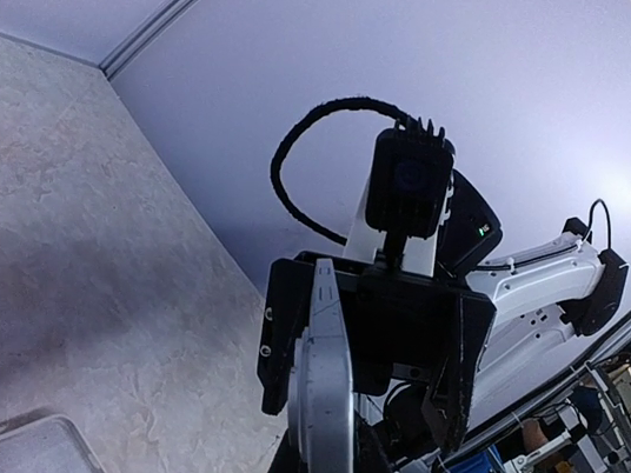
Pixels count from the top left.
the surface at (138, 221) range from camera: 0.47 m
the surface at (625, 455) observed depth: 0.58 m
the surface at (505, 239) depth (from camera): 0.68 m
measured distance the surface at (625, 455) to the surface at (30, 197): 1.03 m
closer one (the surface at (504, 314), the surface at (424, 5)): the surface at (504, 314)
